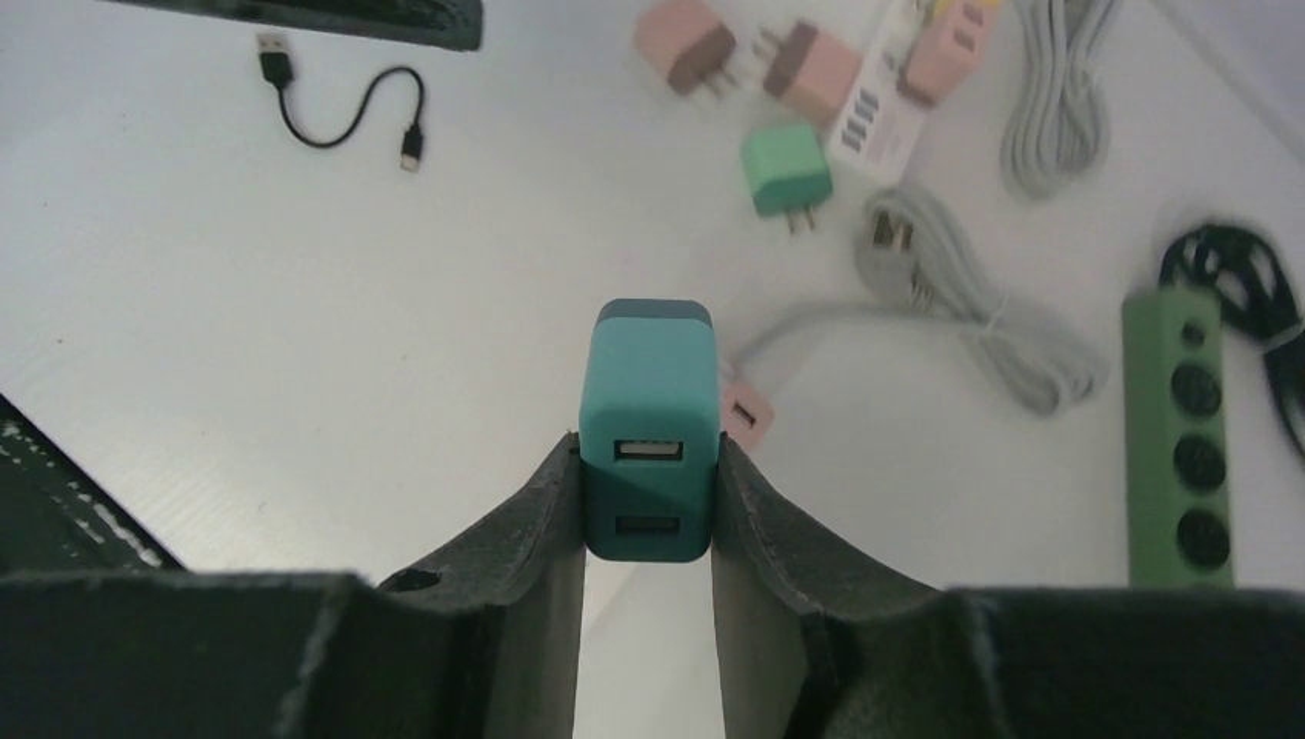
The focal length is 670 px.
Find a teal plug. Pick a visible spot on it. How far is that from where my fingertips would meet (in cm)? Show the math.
Where the fingertips would meet: at (651, 445), depth: about 14.9 cm
Teal plug: at (650, 401), depth: about 11.6 cm
Forward = object depth - fingertip depth = 11.6 - 14.9 = -3.3 cm
Right of the fingertips: about 0.0 cm
Down from the fingertips: about -1.1 cm
Straight-line distance = sqrt(forward^2 + right^2 + down^2) = sqrt((-3.3)^2 + 0.0^2 + (-1.1)^2) = 3.5 cm
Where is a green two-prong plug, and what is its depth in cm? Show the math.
Location: (785, 168)
Edges: (776, 128), (798, 214)
Size in pixels = sqrt((798 - 776)^2 + (214 - 128)^2) = 89 px
Actual size: about 5.0 cm
Distance from the camera = focal length * actual size / size in pixels = 670 * 5.0 / 89 = 37.6 cm
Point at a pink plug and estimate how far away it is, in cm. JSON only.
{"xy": [944, 60], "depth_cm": 35.6}
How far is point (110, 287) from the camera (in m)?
0.311
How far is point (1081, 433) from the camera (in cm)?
41.8
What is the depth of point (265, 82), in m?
0.342
